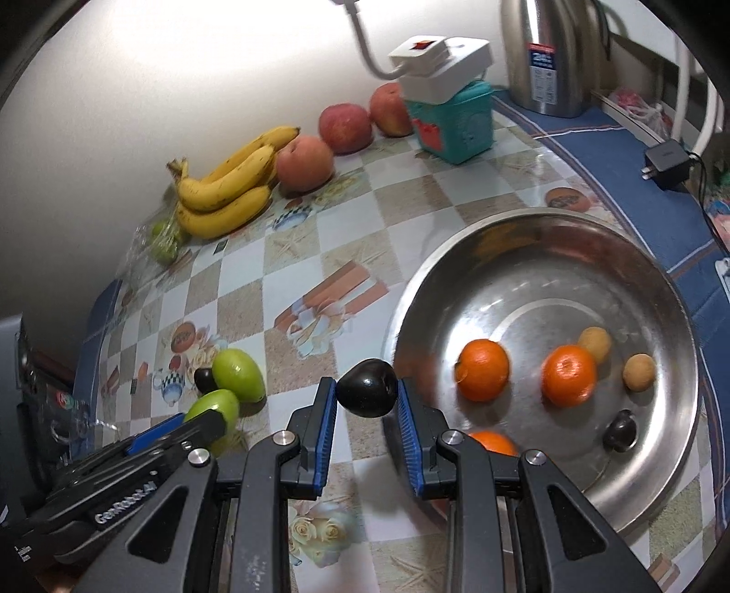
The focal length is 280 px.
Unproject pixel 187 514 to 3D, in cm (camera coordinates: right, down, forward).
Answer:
(-4.2, 4.8, 4.4)

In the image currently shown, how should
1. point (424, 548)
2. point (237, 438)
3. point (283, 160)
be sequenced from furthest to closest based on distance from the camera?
point (283, 160) > point (237, 438) > point (424, 548)

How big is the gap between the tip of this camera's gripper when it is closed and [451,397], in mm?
74

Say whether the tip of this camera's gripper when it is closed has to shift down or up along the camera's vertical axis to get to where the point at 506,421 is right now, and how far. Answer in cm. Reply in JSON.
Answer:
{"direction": "down", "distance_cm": 3.2}

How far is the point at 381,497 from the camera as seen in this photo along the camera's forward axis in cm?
15.7

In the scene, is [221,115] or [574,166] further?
[221,115]

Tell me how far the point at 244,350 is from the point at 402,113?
0.335 m

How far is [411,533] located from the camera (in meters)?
0.139

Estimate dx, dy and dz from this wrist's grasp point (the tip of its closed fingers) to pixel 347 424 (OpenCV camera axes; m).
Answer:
(-0.012, 0.043, 0.059)

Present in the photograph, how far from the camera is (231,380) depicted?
200 millimetres

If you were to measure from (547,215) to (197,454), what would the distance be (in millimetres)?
243

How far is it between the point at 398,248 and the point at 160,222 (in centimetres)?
47.9

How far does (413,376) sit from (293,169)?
0.265 meters

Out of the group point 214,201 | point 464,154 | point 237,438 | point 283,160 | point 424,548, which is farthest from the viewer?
point 214,201

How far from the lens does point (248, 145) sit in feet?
1.039

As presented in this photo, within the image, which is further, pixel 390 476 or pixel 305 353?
pixel 305 353

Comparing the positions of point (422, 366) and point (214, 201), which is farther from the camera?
point (214, 201)

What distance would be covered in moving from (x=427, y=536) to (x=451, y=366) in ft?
0.388

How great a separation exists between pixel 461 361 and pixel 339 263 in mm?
147

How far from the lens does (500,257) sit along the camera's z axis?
0.624 feet

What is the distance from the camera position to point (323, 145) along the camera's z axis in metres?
0.291

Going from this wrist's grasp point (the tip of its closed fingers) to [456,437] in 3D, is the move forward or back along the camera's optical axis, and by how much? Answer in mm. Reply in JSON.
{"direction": "back", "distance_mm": 51}

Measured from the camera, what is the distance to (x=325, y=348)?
22.0 centimetres

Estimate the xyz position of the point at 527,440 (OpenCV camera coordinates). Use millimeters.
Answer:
(105, 81, 143)

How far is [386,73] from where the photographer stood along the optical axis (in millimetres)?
158

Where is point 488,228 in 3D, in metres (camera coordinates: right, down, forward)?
(0.090, -0.061, 0.181)

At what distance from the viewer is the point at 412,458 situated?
78 millimetres
